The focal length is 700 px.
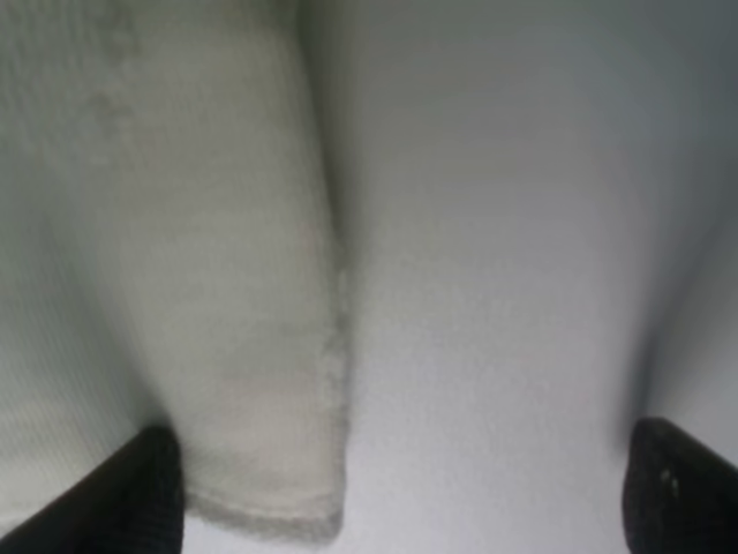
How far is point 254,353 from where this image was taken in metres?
0.114

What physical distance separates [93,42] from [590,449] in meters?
0.100

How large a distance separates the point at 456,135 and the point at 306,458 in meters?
0.061

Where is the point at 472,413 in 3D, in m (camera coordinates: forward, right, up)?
(0.119, 0.018, -0.023)

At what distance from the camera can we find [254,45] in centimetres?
9.2

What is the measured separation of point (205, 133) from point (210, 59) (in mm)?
10

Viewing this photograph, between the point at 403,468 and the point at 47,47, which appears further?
the point at 403,468

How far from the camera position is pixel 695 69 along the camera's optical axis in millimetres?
95

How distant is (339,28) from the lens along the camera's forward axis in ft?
0.305

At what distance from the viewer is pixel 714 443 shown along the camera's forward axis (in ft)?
0.396

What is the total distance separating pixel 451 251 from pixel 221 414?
4.8 cm

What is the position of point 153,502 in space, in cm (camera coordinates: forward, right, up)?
(9.8, -3.0, -3.1)

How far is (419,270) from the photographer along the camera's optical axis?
108mm

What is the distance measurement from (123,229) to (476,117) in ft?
0.177

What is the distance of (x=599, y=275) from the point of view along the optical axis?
107 millimetres

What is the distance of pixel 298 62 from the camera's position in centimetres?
9.4

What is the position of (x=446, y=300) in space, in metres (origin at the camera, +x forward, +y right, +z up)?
(0.110, 0.012, -0.004)

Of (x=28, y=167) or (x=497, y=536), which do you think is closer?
(x=28, y=167)

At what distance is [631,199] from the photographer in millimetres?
102

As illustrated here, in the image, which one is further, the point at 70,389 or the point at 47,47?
the point at 70,389

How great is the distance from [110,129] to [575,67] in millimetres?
64
